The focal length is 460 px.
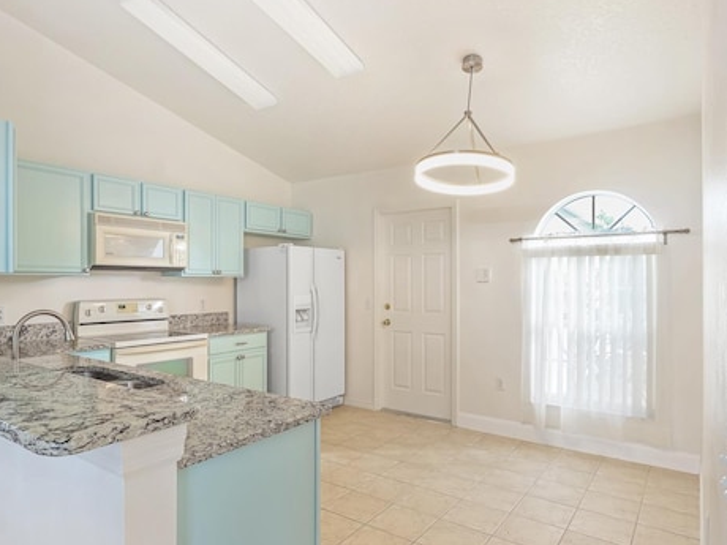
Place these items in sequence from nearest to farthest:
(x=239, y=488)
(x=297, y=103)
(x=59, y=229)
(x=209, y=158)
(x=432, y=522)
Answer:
(x=239, y=488), (x=432, y=522), (x=59, y=229), (x=297, y=103), (x=209, y=158)

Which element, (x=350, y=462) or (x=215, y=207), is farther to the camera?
(x=215, y=207)

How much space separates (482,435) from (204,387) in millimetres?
3091

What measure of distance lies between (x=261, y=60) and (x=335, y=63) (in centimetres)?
56

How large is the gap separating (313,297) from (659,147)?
3161 mm

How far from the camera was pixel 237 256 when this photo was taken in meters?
4.51

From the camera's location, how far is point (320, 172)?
16.7ft

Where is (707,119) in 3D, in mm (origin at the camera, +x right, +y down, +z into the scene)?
(1380, -613, 1896)

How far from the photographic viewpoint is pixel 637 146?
139 inches

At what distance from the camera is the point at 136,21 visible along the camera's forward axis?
3.18 meters

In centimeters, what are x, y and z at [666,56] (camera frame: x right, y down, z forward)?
(178, -127, 279)

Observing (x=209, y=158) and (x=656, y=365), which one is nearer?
(x=656, y=365)

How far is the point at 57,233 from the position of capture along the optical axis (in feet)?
10.5

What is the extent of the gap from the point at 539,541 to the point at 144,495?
2266 millimetres

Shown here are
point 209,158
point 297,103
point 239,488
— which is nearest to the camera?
point 239,488

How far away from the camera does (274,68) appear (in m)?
3.45

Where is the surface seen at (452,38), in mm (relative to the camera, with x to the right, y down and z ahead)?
(538, -1411, 2859)

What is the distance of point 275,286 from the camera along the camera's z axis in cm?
451

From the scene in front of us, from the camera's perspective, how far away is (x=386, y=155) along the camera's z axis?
4497 millimetres

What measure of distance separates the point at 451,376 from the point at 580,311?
1.35 m

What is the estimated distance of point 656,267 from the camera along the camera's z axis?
3.38 metres

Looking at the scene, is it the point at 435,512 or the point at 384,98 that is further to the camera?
the point at 384,98

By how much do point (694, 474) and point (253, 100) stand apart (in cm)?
436
